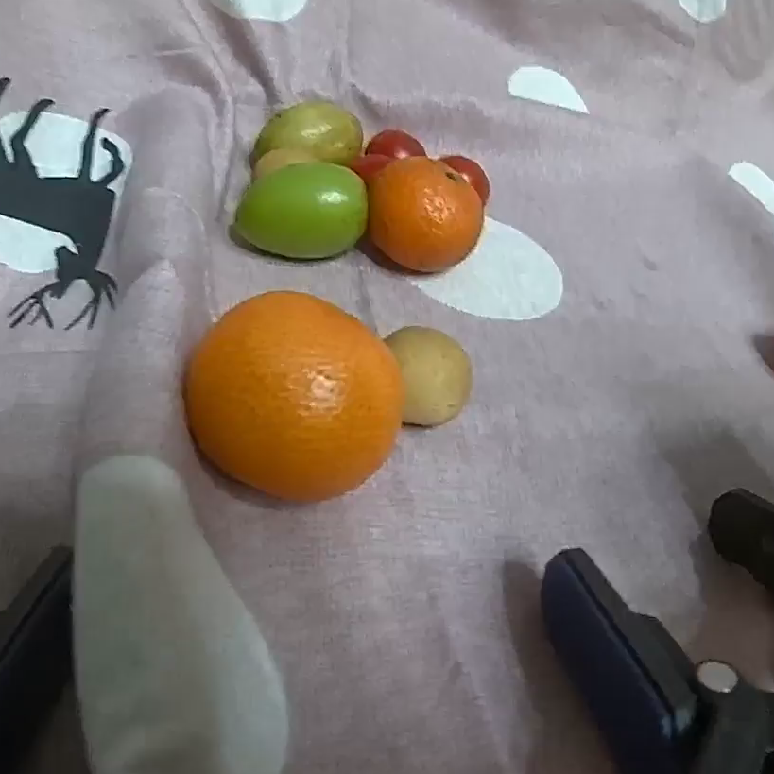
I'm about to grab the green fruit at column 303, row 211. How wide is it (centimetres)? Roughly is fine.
4 cm
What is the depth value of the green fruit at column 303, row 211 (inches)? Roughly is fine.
7 in
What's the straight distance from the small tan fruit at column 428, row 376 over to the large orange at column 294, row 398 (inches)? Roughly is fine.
2 in
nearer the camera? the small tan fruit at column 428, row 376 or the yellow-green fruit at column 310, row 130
the small tan fruit
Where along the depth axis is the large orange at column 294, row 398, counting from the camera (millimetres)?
103 mm
